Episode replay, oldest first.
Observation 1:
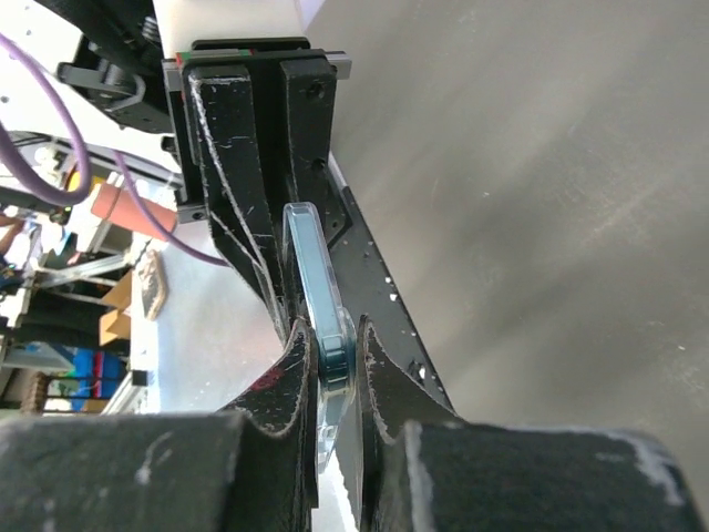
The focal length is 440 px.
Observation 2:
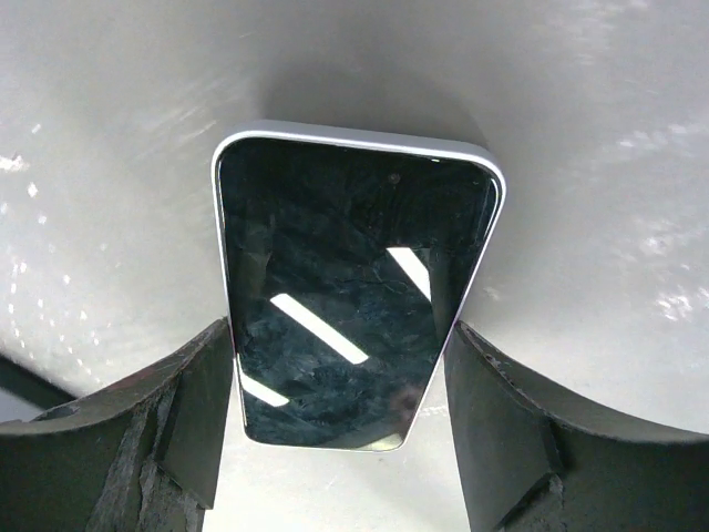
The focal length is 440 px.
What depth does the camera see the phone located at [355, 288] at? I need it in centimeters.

~13 cm

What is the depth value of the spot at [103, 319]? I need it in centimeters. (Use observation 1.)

~254 cm

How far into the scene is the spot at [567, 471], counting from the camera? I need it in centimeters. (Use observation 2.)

~6 cm

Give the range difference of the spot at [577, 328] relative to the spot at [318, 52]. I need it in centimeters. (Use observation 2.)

~4 cm

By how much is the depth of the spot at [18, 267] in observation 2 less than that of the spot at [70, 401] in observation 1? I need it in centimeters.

280 cm

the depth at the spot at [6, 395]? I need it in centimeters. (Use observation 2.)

~22 cm

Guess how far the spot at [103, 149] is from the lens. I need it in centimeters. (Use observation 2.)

~13 cm

